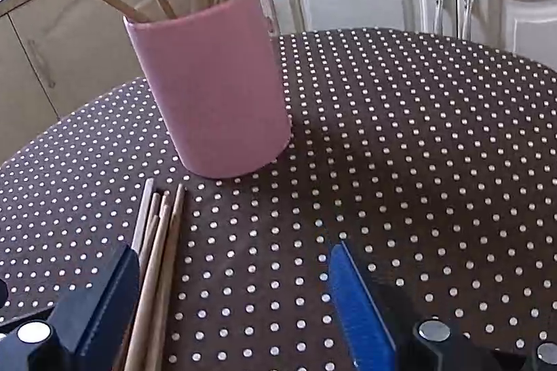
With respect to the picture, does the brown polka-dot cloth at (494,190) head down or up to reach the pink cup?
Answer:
up
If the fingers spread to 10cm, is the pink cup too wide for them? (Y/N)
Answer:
N
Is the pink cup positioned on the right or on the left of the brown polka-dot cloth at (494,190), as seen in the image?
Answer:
left
